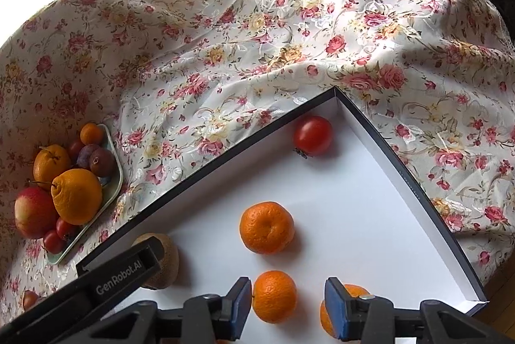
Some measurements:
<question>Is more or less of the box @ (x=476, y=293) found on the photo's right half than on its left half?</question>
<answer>More</answer>
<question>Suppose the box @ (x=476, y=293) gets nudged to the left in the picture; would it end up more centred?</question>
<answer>Yes</answer>
